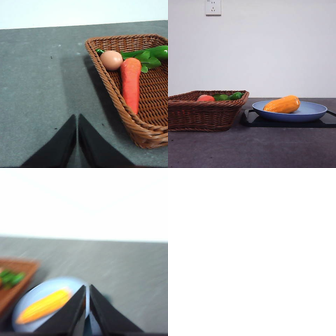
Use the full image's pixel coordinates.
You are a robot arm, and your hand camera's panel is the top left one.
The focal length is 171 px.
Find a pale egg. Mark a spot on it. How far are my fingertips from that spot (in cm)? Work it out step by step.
Where the fingertips would meet: pixel (78, 118), depth ≈ 12.3 cm
Pale egg: pixel (111, 60), depth ≈ 36.1 cm
Forward = object depth - fingertip depth = 36.1 - 12.3 = 23.8 cm
Right of the fingertips ≈ 7.1 cm
Down from the fingertips ≈ -6.7 cm
Total distance = √(forward² + right² + down²) = √(23.8² + 7.1² + (-6.7)²) = 25.7 cm
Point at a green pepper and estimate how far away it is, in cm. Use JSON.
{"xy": [159, 52], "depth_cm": 36.2}
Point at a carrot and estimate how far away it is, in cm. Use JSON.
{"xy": [130, 83], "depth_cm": 29.3}
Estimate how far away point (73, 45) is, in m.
0.544
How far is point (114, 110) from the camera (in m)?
0.297
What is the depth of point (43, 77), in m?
0.388
